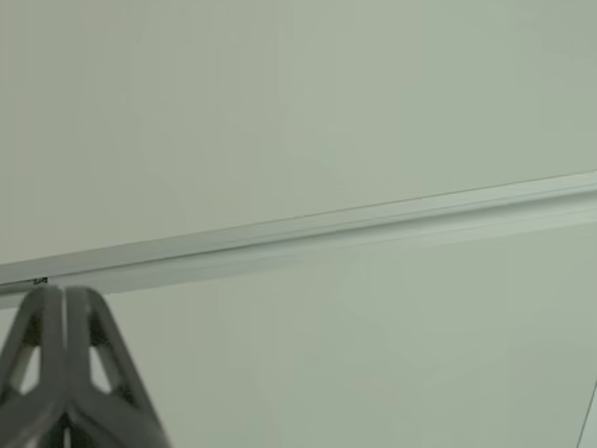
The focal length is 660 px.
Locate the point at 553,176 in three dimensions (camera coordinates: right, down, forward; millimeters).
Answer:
(285, -54, 909)

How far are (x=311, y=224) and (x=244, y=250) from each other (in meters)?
0.08

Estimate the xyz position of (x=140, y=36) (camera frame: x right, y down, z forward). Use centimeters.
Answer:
(-15.3, -18.9, 65.9)

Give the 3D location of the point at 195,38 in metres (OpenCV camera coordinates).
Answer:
(-0.102, -0.188, 0.682)

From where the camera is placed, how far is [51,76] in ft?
2.10

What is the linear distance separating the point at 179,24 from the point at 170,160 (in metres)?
0.14

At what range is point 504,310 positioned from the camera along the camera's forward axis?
3.273 ft

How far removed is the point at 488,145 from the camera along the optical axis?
0.86m

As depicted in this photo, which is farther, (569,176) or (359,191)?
(569,176)

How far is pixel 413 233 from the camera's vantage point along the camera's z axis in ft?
2.91

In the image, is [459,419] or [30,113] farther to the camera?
[459,419]

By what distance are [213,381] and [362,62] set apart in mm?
441

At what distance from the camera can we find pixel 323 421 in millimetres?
993

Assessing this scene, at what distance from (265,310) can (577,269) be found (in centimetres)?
40.9

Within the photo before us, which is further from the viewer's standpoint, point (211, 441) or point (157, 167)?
point (211, 441)

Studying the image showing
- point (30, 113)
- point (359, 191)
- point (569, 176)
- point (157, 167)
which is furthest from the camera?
point (569, 176)

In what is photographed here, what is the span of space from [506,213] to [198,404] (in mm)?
451

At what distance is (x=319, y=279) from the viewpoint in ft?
2.88

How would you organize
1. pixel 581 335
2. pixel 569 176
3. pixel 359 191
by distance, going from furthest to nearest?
pixel 581 335, pixel 569 176, pixel 359 191

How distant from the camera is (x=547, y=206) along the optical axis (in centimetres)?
92.4

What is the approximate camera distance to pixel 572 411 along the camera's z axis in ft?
3.71

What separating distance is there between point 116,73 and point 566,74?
494 millimetres

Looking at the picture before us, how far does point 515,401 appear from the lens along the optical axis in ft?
3.57
